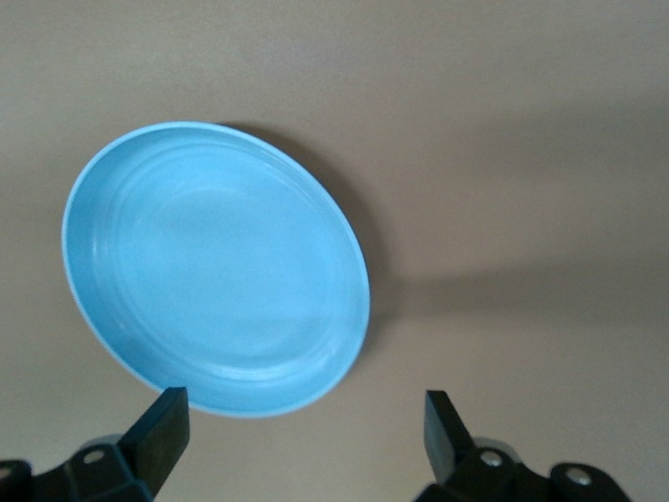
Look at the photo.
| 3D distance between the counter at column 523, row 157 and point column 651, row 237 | 0.085 meters. |
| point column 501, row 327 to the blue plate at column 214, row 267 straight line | 0.191 meters. |
